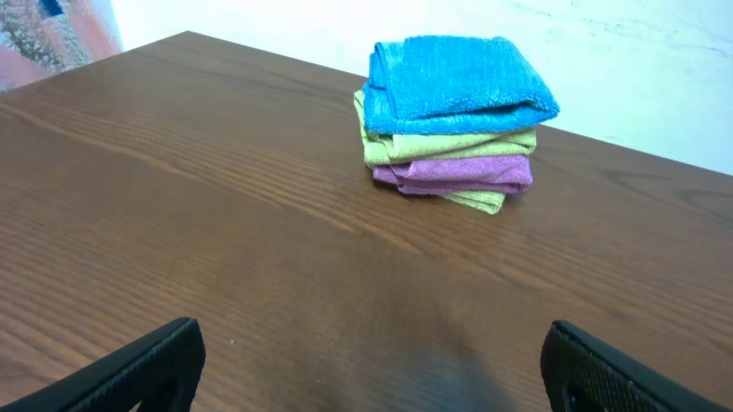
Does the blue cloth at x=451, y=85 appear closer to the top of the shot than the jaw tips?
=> yes
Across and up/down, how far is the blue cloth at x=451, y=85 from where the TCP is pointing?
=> right: 7.2 cm, then up: 2.5 cm
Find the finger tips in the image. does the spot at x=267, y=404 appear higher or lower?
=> lower
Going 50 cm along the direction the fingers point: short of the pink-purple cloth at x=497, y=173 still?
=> no
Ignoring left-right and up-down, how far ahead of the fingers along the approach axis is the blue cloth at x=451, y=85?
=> 26.6 cm
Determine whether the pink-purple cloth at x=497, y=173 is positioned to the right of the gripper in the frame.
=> yes
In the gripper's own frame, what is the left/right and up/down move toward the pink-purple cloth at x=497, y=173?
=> right: 11.9 cm, then down: 5.2 cm
